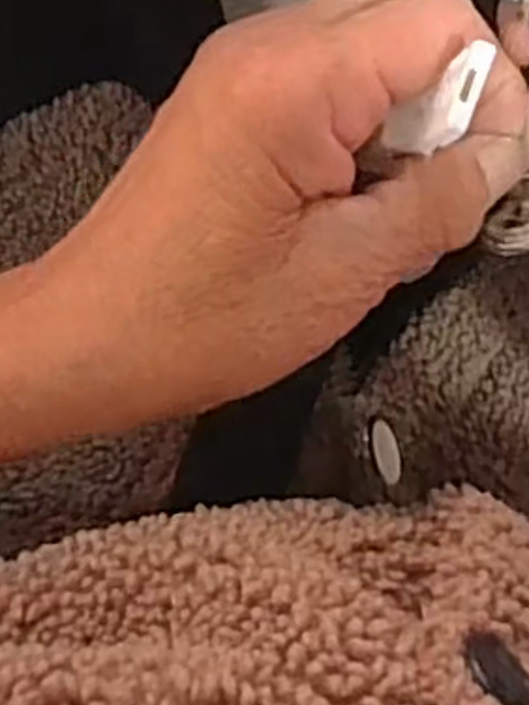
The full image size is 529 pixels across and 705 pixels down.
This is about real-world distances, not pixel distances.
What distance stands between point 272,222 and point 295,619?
0.263 feet

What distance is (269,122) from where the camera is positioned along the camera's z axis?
213 millimetres

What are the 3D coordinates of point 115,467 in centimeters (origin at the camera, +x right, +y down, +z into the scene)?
(-4.9, 3.8, 34.3)

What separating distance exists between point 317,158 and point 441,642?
0.098m

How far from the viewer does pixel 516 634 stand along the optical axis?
0.207 metres

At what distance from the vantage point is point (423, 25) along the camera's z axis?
8.77 inches

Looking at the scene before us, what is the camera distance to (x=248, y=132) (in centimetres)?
21.5

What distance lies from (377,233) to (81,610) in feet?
0.331

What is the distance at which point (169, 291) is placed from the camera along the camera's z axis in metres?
0.222

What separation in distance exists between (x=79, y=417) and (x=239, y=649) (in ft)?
0.225

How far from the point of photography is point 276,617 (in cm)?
19.7

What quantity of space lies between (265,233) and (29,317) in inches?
2.28

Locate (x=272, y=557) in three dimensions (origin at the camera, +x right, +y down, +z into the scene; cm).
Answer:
(0.2, 4.1, 21.1)

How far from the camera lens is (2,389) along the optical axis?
0.771ft

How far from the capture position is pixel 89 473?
0.344 metres

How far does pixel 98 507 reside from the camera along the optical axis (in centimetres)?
33.7

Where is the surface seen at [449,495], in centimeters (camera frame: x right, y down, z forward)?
(4.2, 3.3, 24.4)
